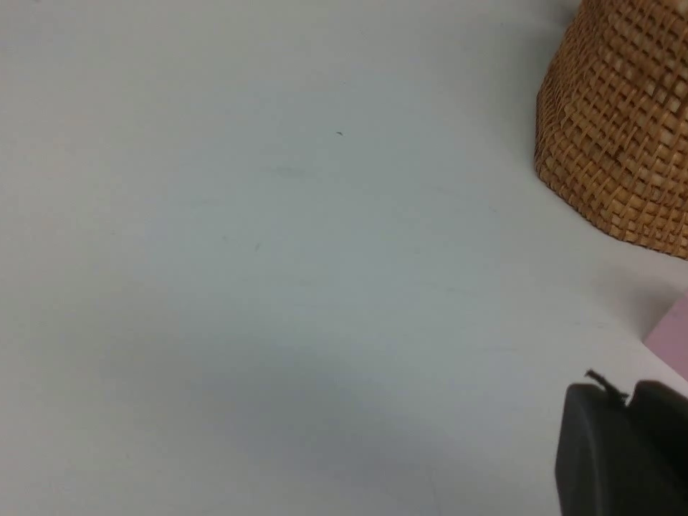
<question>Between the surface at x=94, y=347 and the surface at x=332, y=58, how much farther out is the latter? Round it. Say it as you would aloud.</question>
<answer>Nineteen centimetres</answer>
